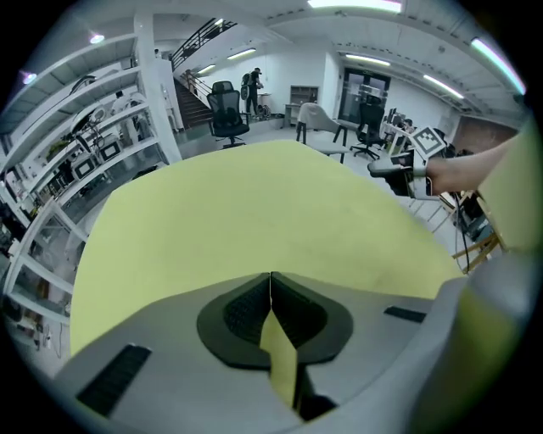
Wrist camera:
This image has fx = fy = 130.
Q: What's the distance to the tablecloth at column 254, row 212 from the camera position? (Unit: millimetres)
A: 180 millimetres.
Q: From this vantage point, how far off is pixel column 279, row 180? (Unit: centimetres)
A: 23.7 centimetres.
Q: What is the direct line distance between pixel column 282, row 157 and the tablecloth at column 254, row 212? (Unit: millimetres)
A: 198 millimetres.
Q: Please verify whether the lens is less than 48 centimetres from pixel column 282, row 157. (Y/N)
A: Y.
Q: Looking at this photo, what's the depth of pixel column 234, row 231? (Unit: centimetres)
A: 15.7 centimetres.
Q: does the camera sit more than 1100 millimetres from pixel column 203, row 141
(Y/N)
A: Y.
